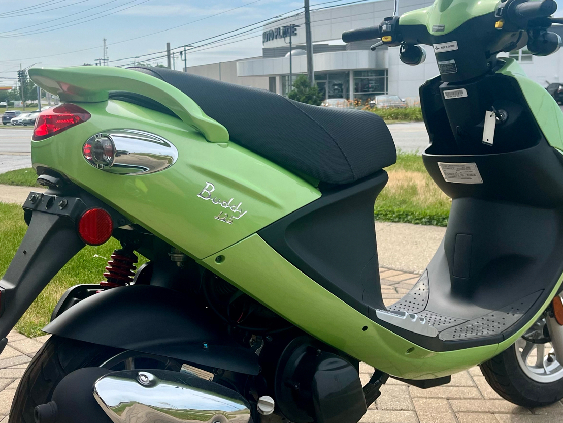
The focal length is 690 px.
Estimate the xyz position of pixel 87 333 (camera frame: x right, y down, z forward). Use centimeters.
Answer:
(-46, 29, 161)

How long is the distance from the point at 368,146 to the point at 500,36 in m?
0.88

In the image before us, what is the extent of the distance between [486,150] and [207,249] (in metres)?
1.48

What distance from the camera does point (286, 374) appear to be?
1.87 meters

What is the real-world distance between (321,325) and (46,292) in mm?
2771

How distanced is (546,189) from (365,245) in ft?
3.17

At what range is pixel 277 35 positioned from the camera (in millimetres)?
59719

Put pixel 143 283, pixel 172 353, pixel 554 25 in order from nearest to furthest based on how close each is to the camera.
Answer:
pixel 172 353 → pixel 143 283 → pixel 554 25

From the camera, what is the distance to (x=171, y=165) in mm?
1653

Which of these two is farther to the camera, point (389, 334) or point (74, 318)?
point (389, 334)

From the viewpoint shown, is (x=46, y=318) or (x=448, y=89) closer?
(x=448, y=89)

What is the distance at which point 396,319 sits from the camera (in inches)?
82.6

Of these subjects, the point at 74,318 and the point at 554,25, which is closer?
the point at 74,318

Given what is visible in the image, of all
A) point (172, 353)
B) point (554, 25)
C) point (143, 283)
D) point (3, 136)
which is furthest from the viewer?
point (3, 136)

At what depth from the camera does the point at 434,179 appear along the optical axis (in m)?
3.08

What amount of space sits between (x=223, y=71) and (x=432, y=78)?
188 feet

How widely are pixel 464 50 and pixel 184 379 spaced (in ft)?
5.54

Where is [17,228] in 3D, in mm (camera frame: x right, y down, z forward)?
(-2405, 155, 6165)

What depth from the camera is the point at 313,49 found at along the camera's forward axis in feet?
184

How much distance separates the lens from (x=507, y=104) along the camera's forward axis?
2.66m

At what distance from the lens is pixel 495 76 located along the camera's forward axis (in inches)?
104

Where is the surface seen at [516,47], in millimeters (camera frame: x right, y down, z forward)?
(867, -610, 2615)

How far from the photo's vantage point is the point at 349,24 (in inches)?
2047
